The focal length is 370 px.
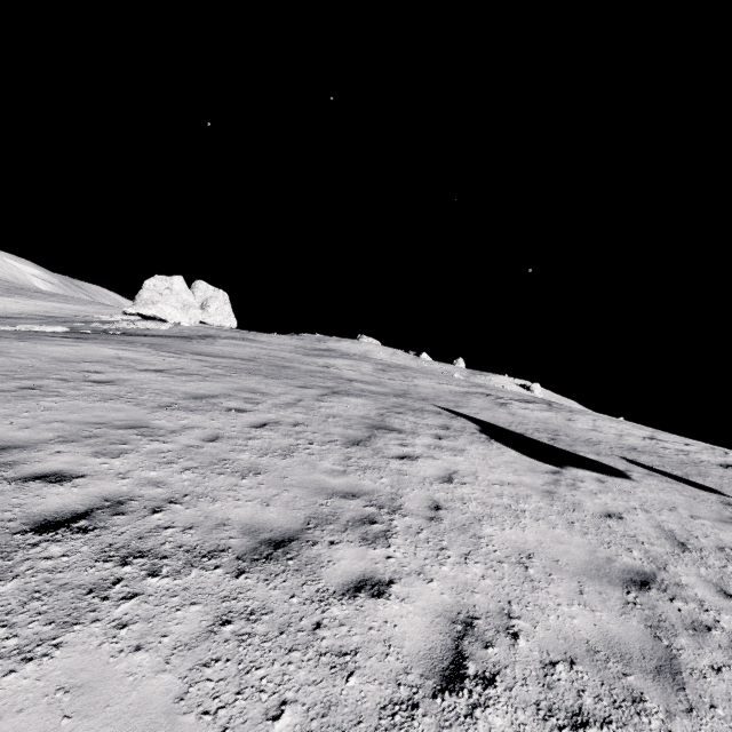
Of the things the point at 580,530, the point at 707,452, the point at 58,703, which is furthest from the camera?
the point at 707,452

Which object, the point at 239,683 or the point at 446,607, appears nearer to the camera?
the point at 239,683

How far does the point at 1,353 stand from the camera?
30.6 feet

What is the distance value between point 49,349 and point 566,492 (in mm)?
14205

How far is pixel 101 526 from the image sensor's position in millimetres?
3912

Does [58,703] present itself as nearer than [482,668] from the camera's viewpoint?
Yes

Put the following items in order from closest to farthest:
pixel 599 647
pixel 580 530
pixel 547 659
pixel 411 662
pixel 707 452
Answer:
pixel 411 662, pixel 547 659, pixel 599 647, pixel 580 530, pixel 707 452

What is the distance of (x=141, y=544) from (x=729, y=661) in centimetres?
629

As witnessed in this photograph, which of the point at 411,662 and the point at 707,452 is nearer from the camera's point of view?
the point at 411,662

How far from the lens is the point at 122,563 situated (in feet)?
11.5

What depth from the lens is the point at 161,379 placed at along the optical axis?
32.9 ft

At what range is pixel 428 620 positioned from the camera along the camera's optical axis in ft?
11.7

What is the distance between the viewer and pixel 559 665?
11.1 ft

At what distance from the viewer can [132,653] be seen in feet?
8.83

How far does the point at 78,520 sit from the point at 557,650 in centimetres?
507

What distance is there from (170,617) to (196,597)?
258mm

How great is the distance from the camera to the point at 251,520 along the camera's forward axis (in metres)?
4.54

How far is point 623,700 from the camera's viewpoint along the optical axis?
10.3ft

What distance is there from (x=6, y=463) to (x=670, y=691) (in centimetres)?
768

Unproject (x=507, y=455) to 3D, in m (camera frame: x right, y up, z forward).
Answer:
(3.75, -2.39, 9.73)

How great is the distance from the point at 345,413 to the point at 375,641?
7382 millimetres

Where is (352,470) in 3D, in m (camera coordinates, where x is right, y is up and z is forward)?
(-0.24, -1.90, 6.64)

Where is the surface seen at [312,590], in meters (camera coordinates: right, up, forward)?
(-0.53, -2.24, 3.64)
